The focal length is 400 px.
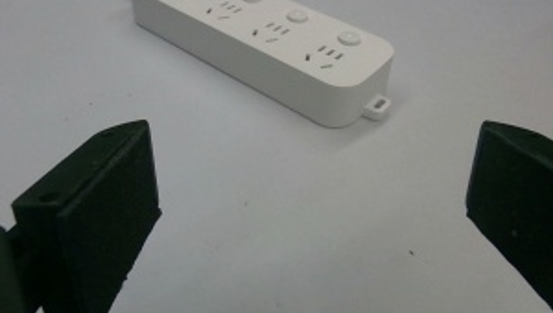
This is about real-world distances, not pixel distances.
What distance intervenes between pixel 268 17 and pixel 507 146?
0.713ft

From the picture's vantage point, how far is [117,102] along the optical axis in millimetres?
255

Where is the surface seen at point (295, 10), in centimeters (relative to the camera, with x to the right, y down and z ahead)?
(1.4, -10.2, 28.0)

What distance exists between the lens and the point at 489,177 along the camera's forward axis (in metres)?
0.093

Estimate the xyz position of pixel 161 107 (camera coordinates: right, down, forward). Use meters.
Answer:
(-0.072, -0.031, 0.253)

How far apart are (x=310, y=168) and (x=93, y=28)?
0.706 feet

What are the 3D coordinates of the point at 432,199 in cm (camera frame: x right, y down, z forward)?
(8.3, 2.3, 21.0)

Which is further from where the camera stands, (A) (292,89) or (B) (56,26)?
(B) (56,26)

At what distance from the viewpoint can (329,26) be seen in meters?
0.271

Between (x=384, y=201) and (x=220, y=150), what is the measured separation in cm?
9.5

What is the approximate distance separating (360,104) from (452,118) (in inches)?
2.60

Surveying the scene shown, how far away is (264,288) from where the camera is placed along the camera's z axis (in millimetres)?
172

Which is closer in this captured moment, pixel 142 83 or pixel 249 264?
pixel 249 264

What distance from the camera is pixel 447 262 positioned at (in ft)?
0.606

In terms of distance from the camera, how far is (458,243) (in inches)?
7.56

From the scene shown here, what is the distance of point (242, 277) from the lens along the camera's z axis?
6.91 inches

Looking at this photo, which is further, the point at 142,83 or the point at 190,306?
the point at 142,83

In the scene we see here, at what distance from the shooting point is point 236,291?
17.1 centimetres

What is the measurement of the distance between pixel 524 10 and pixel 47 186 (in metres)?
0.440

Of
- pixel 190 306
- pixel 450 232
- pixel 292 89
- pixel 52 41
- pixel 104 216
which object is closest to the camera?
pixel 104 216

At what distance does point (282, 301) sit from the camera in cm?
16.9

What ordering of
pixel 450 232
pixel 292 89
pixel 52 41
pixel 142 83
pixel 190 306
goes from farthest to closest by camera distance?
pixel 52 41
pixel 142 83
pixel 292 89
pixel 450 232
pixel 190 306

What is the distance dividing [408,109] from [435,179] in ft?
0.201
